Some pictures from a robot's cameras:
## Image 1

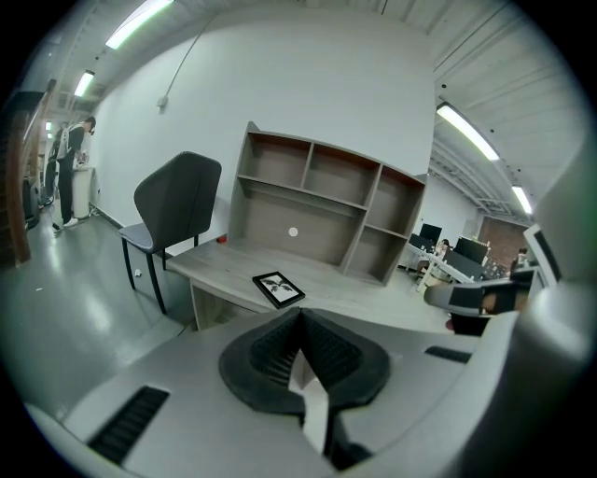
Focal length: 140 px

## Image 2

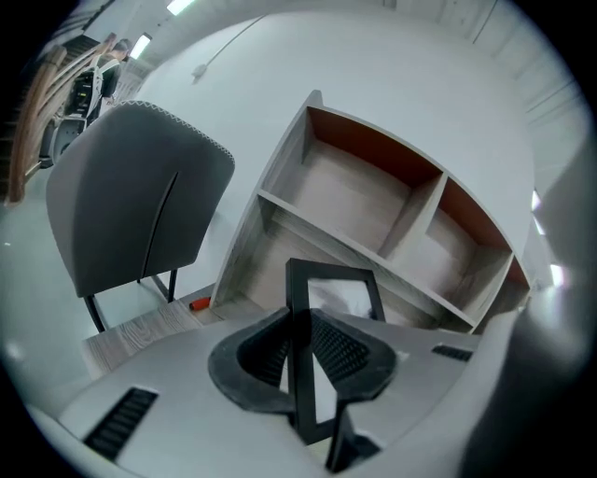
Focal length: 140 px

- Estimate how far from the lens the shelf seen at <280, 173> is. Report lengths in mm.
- 304 millimeters.
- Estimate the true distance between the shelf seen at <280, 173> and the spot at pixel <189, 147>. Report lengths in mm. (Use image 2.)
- 191 millimeters.
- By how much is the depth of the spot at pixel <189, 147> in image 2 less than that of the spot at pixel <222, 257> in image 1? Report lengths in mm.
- 357 millimeters.
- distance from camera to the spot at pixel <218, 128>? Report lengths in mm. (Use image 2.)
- 446 millimeters.
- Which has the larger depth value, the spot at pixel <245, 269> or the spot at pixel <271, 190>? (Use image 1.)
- The spot at pixel <271, 190>.
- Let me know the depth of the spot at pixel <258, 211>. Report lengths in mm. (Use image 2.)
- 309 millimeters.
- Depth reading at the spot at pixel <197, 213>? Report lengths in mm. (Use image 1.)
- 609 millimeters.
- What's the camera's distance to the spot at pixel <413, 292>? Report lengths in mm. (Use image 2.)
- 306 millimeters.
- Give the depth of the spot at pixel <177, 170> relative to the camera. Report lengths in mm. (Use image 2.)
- 196 millimeters.
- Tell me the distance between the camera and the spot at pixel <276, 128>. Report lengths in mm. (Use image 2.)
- 387 millimeters.
